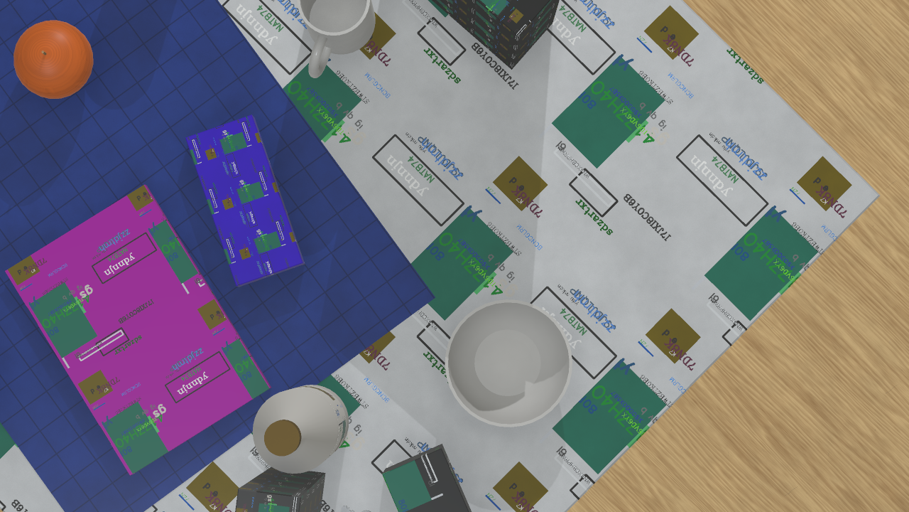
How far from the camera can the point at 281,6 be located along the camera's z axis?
5.938 feet

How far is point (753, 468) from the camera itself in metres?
2.584

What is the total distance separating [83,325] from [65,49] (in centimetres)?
27.6

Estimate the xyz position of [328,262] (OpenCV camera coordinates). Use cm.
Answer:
(-12.8, 0.6, 179.6)

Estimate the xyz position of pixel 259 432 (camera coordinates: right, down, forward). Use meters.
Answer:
(-0.175, 0.158, 1.583)

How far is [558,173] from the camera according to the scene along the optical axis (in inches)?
70.91

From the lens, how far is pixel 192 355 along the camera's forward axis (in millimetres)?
1779

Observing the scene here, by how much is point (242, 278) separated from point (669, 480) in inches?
39.99

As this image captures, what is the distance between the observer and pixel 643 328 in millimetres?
1793

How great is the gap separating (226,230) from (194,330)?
106 millimetres

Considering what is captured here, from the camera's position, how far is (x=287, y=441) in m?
1.487

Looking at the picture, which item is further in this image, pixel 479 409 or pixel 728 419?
pixel 728 419

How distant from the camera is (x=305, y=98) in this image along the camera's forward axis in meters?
1.805

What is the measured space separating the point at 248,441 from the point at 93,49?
430 mm

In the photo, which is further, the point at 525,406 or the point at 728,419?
the point at 728,419

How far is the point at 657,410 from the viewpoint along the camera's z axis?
1.789 metres

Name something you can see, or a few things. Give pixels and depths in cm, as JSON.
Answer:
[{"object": "bottle", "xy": [300, 428], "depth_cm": 151.6}, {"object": "mug", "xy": [334, 22], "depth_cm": 180.5}]
